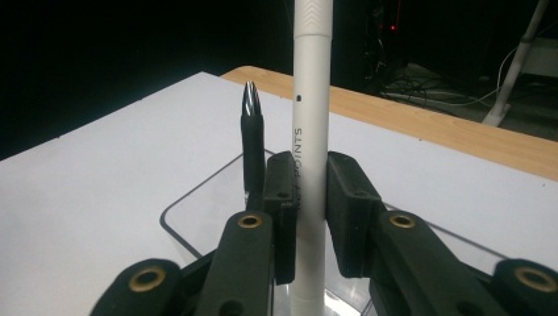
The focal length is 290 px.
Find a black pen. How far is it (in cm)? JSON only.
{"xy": [250, 119], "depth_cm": 14.1}
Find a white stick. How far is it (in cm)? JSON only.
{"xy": [315, 30], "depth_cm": 8.5}
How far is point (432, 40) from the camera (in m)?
1.631
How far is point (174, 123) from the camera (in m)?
0.397
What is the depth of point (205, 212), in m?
0.140
